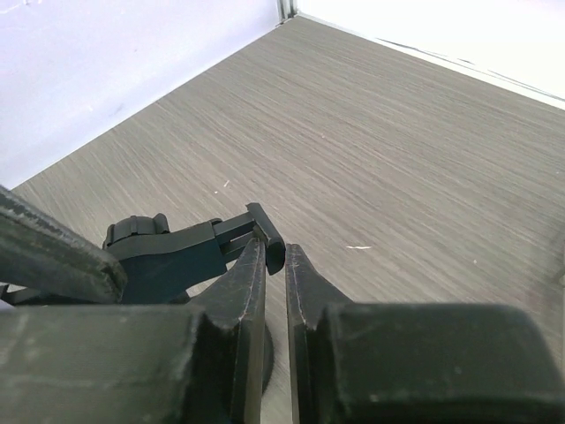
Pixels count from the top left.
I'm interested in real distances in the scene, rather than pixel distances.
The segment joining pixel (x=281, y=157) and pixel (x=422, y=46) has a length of 33.7 cm.
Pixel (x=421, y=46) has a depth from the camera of 57.7 cm.
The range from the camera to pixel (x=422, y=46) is 57.6 cm.
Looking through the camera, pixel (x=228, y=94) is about 55.5 cm away.
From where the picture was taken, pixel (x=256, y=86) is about 55.7 cm away.
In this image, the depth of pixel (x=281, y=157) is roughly 45.5 cm.
